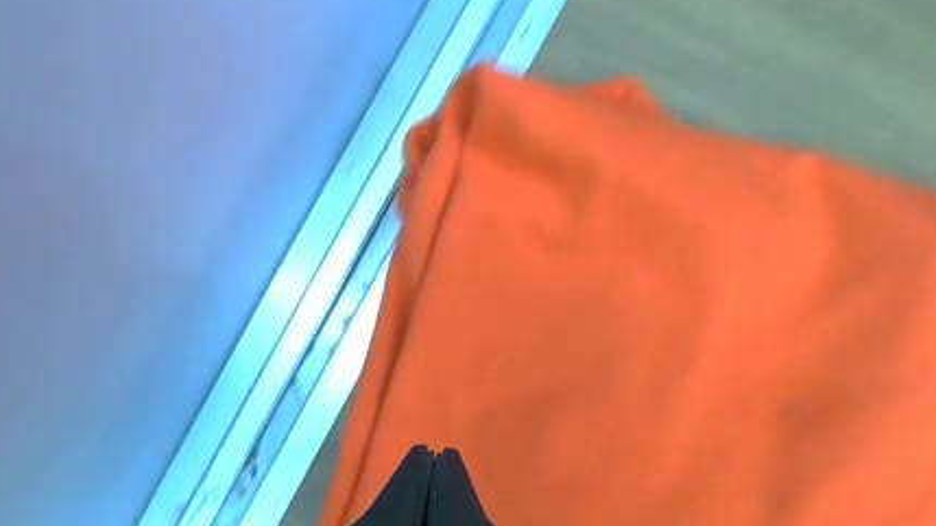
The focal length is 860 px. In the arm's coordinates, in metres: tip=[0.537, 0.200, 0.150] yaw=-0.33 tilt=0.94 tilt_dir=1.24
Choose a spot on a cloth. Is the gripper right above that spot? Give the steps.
Cloth: pixel (740, 378)
Going straight down, the gripper lands at: (454, 435)
Offset right in the image ≈ 0.091 m
Offset up in the image ≈ 0.018 m
Image right, in the arm's axes = (cos(yaw), sin(yaw)) = (cos(-0.33), sin(-0.33)) = (0.946, -0.324)
Image up, in the arm's axes = (-sin(yaw), cos(yaw)) = (0.324, 0.946)
Move = offset right * image right + offset up * image up = 0.091 * (0.946, -0.324) + 0.018 * (0.324, 0.946) = (0.092, -0.012) m
New position = tip + move = (0.537, 0.200) + (0.092, -0.012) = (0.629, 0.188) m
Distance to move = sqrt(0.092^2 + (-0.012)^2) = 0.093 m
Lined up (within 0.02 m)? 0.093 >= 0.02, so no
